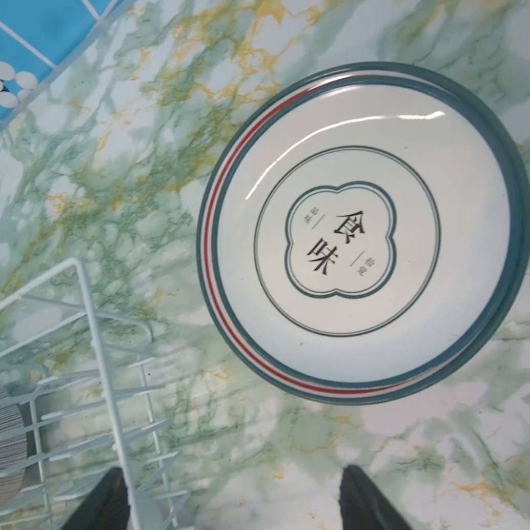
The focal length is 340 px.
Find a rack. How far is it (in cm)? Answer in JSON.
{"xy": [66, 363], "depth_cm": 36.3}
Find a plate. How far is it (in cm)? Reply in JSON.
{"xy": [366, 222], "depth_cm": 22.1}
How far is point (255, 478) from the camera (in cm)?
26.1
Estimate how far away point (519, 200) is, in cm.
17.5
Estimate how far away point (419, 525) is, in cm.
21.3
